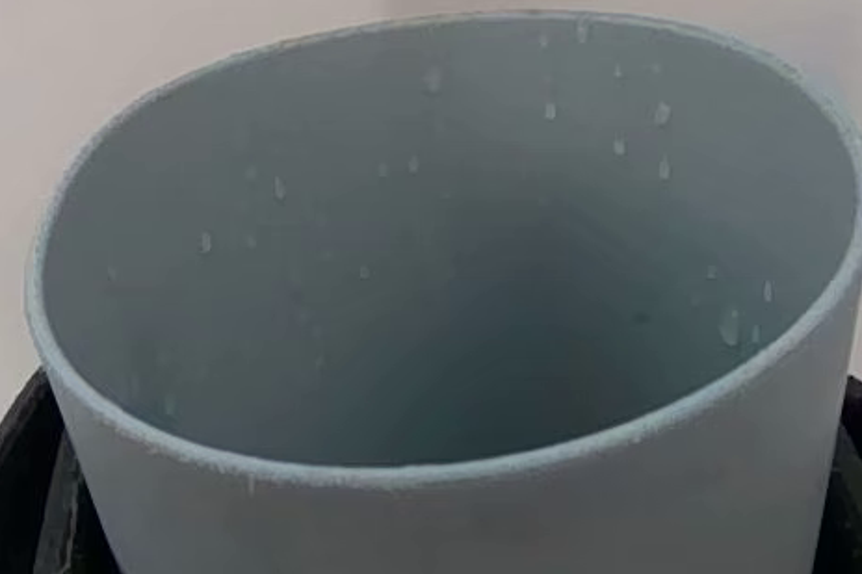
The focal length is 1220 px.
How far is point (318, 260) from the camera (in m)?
0.13
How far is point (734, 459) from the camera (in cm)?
7.8
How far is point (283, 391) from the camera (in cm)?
13.9
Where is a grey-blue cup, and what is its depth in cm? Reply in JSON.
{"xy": [443, 290], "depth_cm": 13.8}
